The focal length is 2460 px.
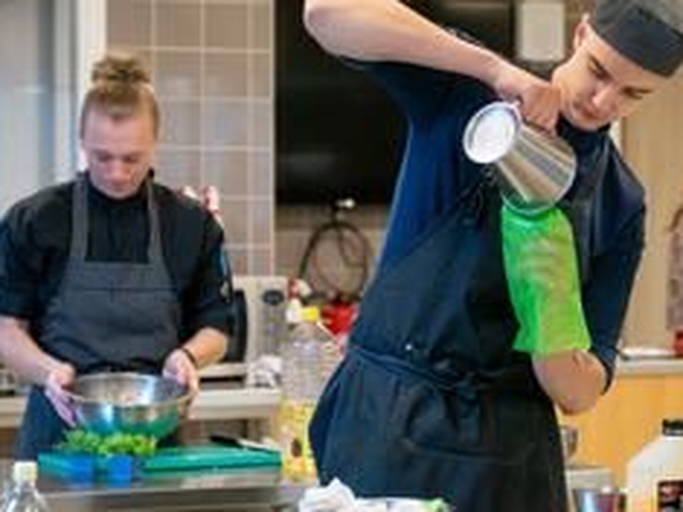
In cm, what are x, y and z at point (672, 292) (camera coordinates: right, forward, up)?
(125, 926, -14)

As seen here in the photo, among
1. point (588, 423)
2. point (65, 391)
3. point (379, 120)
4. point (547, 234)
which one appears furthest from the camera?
point (379, 120)

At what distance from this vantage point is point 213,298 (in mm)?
5817

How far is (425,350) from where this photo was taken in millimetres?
3896

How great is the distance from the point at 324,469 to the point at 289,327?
3791 mm

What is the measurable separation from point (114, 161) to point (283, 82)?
6.40 meters

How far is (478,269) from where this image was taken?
3854 millimetres

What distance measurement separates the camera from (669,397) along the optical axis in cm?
846

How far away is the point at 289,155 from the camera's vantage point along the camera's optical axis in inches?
468

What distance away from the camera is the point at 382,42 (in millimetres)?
3823

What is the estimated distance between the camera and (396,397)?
392cm

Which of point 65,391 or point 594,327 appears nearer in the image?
point 594,327

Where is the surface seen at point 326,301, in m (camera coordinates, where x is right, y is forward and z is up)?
(-0.07, 11.79, -0.22)

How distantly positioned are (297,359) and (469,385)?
6.98 feet

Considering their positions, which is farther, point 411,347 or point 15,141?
point 15,141

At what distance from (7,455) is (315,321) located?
3.81 ft

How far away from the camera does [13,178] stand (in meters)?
9.01

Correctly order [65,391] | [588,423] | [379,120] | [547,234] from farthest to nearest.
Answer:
[379,120], [588,423], [65,391], [547,234]

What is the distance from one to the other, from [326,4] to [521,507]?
2.84ft

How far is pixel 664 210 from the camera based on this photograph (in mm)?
12674

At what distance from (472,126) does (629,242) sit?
1.56 feet

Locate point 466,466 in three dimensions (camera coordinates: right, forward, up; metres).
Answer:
(0.20, 3.92, -0.34)

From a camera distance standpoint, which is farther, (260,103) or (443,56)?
(260,103)
